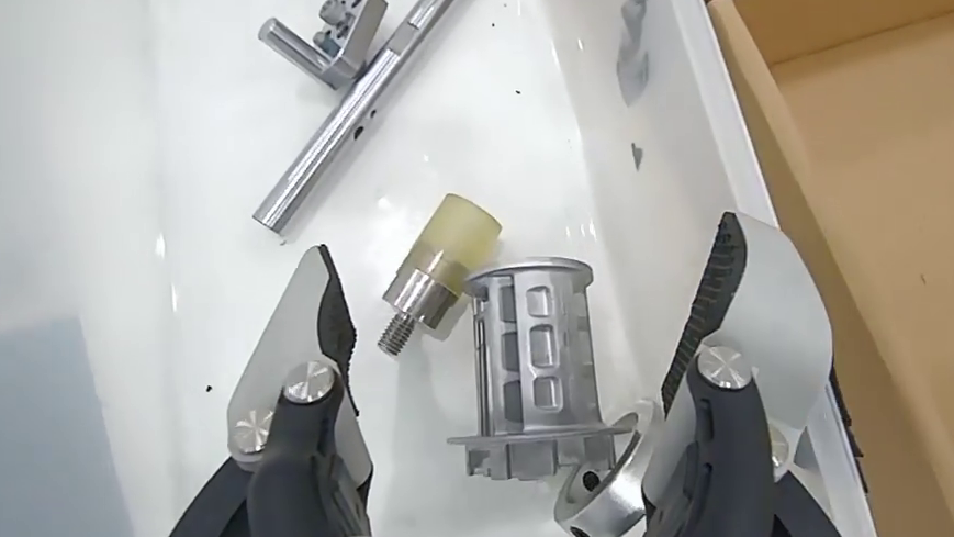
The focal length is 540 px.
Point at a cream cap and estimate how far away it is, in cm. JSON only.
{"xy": [436, 270], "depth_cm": 18.6}
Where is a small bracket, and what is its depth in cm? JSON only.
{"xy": [343, 33], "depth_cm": 21.5}
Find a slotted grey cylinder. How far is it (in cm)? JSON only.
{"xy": [535, 362], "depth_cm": 16.1}
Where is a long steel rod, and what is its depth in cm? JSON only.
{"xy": [372, 85], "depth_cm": 21.9}
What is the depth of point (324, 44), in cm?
21.9
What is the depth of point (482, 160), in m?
0.219
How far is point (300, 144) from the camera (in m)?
0.216
